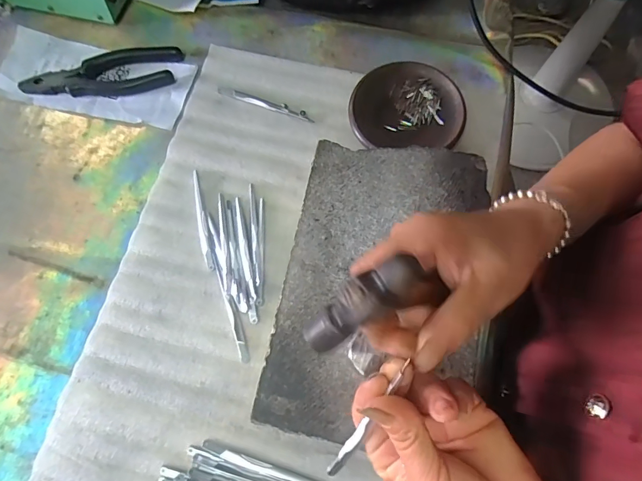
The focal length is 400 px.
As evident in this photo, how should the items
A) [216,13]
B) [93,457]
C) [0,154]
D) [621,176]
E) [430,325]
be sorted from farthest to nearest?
1. [216,13]
2. [0,154]
3. [93,457]
4. [621,176]
5. [430,325]

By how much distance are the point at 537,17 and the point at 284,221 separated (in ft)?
3.724

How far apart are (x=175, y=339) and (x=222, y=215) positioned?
0.119 metres

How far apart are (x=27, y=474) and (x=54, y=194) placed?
0.817 feet

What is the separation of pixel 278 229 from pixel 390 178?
0.116m

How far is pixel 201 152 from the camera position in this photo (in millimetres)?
401

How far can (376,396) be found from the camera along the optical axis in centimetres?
21.0

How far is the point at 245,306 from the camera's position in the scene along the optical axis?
346mm

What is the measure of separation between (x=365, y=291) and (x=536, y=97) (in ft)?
3.242

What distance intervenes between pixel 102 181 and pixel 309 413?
304 mm

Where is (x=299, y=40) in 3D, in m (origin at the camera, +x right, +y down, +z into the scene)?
(-0.024, -0.226, 0.449)

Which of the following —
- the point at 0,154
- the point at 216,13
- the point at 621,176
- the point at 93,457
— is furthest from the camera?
the point at 216,13

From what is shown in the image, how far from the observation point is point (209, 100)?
42.1 centimetres

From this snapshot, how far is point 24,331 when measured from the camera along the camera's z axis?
1.150 ft

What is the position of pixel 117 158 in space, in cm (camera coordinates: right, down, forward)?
(-20.8, -8.4, 40.6)

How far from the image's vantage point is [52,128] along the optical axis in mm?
419

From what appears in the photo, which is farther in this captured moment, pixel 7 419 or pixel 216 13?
pixel 216 13

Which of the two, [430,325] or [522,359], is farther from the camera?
[522,359]

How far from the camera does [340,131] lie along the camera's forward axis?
1.342 feet

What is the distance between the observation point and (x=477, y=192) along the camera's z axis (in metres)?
0.329

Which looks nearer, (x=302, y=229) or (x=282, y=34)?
(x=302, y=229)

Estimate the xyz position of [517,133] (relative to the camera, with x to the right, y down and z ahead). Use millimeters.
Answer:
(485, -265, 981)

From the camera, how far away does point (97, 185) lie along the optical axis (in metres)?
0.398
